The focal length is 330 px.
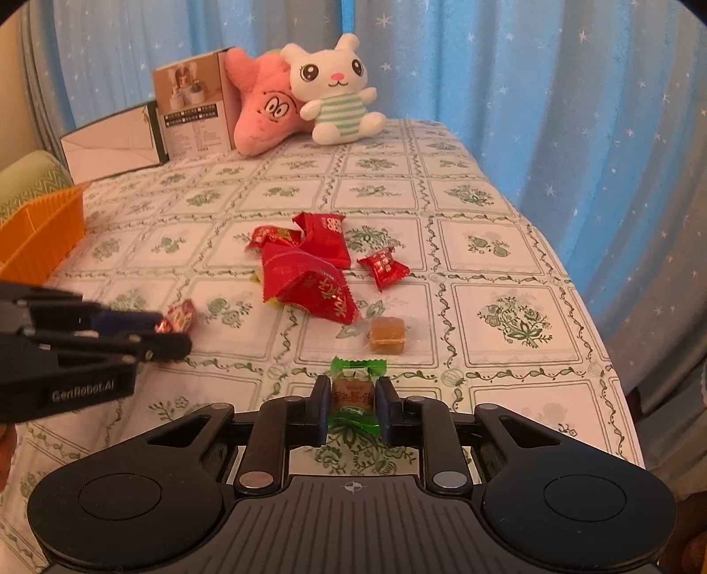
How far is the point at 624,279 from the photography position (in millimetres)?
721

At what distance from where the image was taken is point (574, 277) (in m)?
0.78

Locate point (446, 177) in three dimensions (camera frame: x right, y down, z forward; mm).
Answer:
(112, -150, 358)

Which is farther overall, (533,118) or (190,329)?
(533,118)

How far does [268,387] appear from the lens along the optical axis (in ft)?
0.59

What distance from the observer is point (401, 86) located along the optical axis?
0.55m

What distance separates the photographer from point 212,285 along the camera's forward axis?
0.804 ft

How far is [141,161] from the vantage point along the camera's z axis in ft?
1.56

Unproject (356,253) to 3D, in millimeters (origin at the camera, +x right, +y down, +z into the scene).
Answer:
(4, -42, 266)

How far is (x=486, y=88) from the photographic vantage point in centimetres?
54.6

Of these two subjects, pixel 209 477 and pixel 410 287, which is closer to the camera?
pixel 209 477

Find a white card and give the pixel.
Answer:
(111, 144)

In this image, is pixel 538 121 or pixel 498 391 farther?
pixel 538 121

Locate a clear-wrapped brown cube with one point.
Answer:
(387,335)

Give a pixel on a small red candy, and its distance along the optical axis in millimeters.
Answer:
(382, 266), 228 millimeters

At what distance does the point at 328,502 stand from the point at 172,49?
3.429ft

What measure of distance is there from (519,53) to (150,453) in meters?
0.78

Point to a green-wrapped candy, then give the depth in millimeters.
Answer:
(353, 393), 133 millimeters

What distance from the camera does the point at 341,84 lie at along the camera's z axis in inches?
15.77

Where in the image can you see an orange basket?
(42, 229)

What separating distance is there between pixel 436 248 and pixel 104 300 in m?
0.30

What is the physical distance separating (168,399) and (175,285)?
11.0 cm

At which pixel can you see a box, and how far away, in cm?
(191, 110), 43.8 cm
